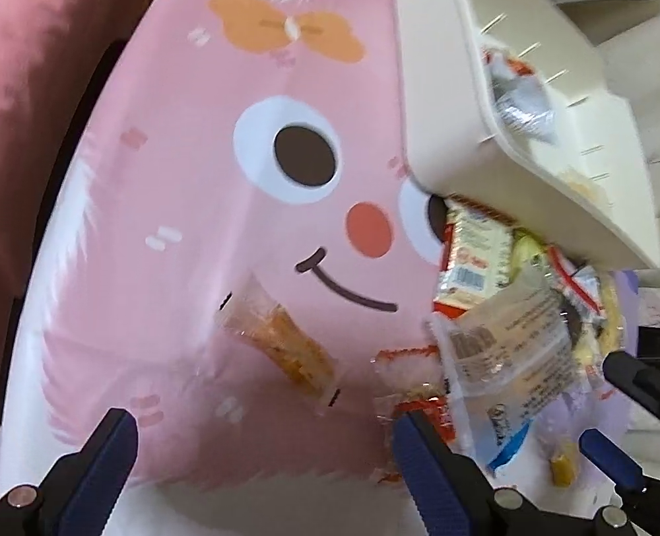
Out of pixel [80, 393] and pixel [443, 115], which one is the farther away? pixel [443, 115]
Is distance camera to pixel [482, 131] smaller than 29 centimeters? (yes/no) Yes
What is the distance between the camera and pixel [126, 202] (cm)? 17.9
Can you tell how far pixel [501, 327] is from the camera (cm)? 23.1
How far does the camera sit from pixel [447, 498] (cm)? 7.8
Can you tell how far pixel [352, 234] is from the camera (cm)? 23.7
Measure how far pixel [447, 498] and pixel [126, 202] are from each other. (Unit: cm) 18.2
